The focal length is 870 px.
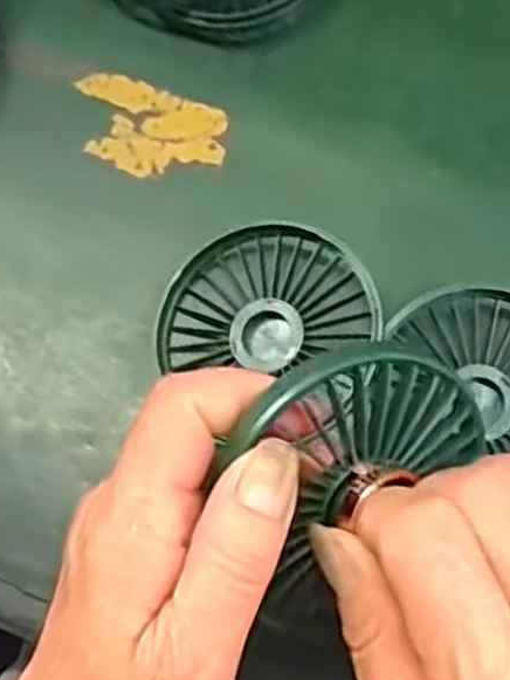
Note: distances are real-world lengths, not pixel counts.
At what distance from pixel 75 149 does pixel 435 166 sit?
15.2 cm

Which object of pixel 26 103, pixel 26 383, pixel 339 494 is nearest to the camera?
pixel 339 494

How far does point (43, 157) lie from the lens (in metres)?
0.376

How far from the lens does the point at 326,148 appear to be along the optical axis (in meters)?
0.369

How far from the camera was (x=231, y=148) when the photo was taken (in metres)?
0.371

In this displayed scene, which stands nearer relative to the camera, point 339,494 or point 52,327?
point 339,494

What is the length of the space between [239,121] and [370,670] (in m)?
0.241

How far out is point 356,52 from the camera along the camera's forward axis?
1.255 ft

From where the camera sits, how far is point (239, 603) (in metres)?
0.201

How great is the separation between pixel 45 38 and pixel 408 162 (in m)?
0.169

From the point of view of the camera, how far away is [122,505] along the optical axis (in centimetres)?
20.7

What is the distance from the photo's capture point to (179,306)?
1.147 feet

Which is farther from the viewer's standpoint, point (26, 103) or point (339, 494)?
point (26, 103)

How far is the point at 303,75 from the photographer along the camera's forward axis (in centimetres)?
37.9

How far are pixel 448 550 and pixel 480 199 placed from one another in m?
0.204

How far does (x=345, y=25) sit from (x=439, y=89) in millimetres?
50

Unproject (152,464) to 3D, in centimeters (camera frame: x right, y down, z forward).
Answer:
(-2.5, 3.1, 21.1)

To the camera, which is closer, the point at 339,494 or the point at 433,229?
the point at 339,494

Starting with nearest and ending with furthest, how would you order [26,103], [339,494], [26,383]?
[339,494]
[26,383]
[26,103]

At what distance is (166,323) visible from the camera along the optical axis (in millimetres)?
345

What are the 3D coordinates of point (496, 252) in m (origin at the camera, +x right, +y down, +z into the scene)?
(0.098, -0.035, 0.353)

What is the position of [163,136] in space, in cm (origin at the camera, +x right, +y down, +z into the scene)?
(-3.9, -8.5, 37.4)
